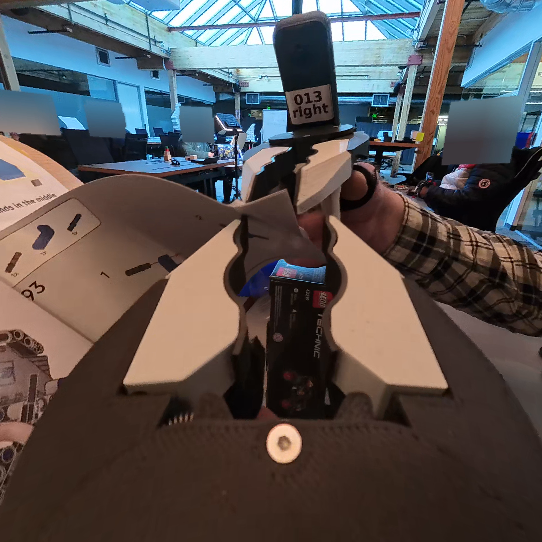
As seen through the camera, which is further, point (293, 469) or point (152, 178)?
point (152, 178)

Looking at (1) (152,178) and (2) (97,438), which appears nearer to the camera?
(2) (97,438)

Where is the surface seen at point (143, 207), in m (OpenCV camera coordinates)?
(-0.067, -0.035, 0.150)

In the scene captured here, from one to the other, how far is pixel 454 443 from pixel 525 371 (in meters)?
0.54

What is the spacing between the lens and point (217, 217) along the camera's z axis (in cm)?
14.0

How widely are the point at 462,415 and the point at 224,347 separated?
0.176 feet

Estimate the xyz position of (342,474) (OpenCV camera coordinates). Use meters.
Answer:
(0.012, 0.032, 0.048)

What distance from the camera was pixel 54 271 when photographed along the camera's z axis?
0.510ft

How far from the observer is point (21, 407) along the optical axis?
11.1 centimetres

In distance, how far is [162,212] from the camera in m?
0.15

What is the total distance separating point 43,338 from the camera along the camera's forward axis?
0.13m

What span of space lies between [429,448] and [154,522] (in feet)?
0.15

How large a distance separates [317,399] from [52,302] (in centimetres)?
28.7

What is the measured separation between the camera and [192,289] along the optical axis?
0.298 ft

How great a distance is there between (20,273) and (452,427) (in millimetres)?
186

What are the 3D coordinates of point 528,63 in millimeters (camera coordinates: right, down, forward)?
(3375, -2726, 3253)

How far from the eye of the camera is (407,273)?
1.004ft

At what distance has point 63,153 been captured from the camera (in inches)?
96.93

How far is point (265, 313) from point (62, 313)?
0.42 metres

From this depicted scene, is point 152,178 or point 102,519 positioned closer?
point 102,519

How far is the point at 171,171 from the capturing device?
7.058 ft
